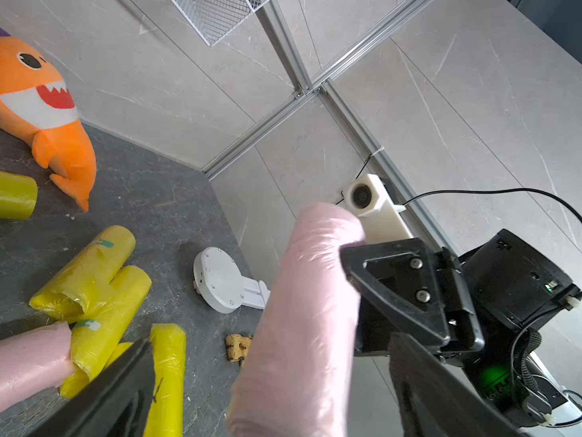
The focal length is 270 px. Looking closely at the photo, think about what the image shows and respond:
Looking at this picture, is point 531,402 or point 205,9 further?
point 205,9

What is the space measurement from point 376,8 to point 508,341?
30.80 inches

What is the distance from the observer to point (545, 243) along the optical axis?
25.43 inches

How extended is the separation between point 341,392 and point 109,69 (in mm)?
604

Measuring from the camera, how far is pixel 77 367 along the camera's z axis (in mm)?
259

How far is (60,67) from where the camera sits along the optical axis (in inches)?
16.60

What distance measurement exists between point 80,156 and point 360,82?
0.732 metres

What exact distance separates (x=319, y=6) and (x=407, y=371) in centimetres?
71.9

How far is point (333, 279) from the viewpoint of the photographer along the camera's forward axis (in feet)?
0.452

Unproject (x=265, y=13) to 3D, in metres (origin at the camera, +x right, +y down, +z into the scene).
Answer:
(-0.054, -0.397, 0.529)

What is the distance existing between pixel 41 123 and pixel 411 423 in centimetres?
48.0

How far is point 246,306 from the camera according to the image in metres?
0.664

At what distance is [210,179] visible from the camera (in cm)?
90.7

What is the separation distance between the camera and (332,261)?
14.4 centimetres

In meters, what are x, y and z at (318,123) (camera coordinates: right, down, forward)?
(0.083, -0.280, 0.826)

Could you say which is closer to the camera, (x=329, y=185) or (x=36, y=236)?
(x=36, y=236)

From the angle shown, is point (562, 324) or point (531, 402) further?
point (562, 324)

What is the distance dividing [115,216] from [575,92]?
101.4 cm

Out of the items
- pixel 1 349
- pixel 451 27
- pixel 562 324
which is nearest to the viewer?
pixel 1 349

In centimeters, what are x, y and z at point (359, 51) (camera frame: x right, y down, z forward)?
(20.2, -46.5, 78.6)

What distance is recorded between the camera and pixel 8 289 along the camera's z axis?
0.266m

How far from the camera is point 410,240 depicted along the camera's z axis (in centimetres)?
18.5

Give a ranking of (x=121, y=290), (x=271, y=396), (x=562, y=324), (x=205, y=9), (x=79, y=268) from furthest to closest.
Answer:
(x=562, y=324) → (x=205, y=9) → (x=121, y=290) → (x=79, y=268) → (x=271, y=396)
